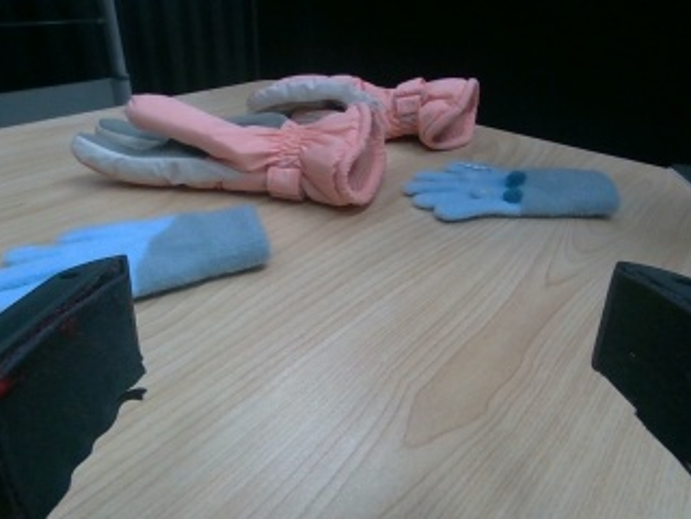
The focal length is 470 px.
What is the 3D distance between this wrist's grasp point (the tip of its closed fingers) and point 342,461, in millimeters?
66

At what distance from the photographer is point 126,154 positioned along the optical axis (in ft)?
1.002

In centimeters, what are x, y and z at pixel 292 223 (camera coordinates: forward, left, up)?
(28.5, 3.3, 2.2)

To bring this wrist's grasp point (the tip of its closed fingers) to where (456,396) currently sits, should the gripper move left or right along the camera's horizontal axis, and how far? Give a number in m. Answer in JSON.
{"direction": "right", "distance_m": 0.037}

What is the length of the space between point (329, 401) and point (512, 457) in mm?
63

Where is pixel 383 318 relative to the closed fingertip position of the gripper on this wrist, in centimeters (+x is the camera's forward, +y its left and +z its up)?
(9.7, -1.3, -1.9)

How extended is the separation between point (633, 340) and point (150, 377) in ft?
0.508

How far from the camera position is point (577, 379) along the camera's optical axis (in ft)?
0.607

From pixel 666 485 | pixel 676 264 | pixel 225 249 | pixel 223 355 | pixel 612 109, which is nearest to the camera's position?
pixel 666 485

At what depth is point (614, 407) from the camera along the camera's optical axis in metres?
0.173

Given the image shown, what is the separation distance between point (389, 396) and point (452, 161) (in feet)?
0.873

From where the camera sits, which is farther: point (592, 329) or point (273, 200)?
point (273, 200)

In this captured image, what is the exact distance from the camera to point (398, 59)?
736 mm

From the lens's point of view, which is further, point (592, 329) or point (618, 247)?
point (618, 247)

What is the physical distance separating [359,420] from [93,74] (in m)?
1.721

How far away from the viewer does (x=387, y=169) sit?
1.208 ft

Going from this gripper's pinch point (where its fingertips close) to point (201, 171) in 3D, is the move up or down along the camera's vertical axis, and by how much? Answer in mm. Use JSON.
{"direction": "up", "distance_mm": 65}

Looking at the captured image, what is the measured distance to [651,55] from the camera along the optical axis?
1.498 feet

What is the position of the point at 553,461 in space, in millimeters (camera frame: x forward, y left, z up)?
(152, -66, -65)

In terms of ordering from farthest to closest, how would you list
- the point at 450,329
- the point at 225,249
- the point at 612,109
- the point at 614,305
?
the point at 612,109, the point at 225,249, the point at 450,329, the point at 614,305

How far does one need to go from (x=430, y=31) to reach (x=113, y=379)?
0.706m

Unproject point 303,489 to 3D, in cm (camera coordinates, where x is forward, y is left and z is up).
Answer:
(13.8, 1.3, -6.8)

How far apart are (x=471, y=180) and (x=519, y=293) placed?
4.87 inches

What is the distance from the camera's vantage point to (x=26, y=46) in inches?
55.42

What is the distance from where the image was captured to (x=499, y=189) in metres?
0.320

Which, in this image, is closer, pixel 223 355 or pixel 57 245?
pixel 223 355

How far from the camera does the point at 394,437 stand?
0.513ft
